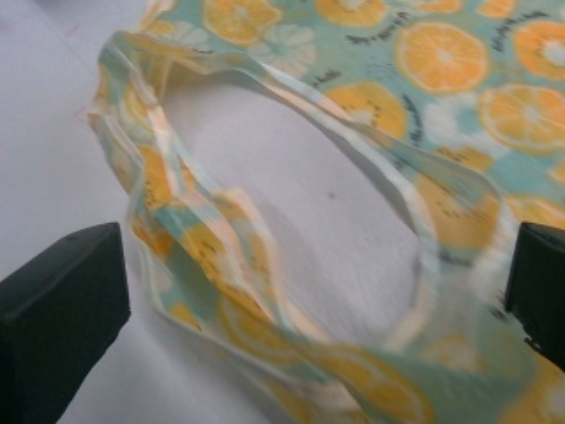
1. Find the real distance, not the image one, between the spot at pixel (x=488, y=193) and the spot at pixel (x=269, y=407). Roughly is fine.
13 centimeters
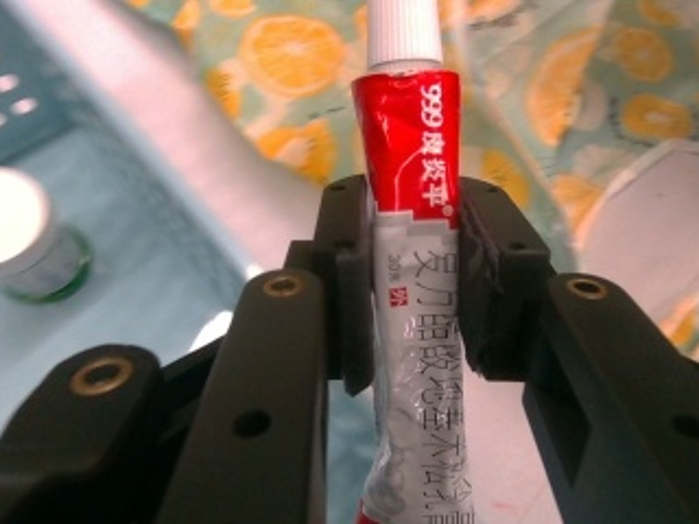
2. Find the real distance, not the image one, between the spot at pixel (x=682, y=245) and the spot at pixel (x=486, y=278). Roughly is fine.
28 centimeters
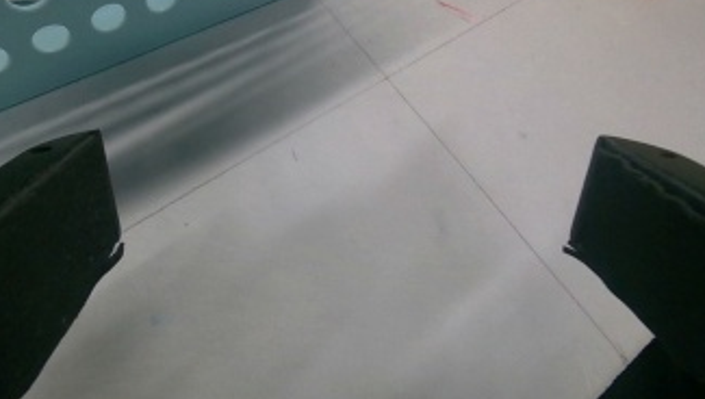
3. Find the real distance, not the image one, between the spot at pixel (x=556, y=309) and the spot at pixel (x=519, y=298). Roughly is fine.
1 centimeter
